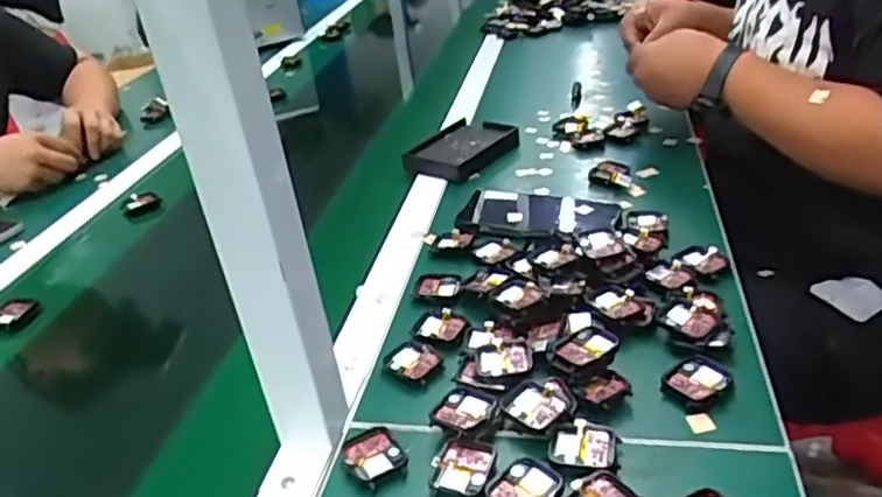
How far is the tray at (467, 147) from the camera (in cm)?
92.4
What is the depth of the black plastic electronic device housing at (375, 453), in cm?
48.5
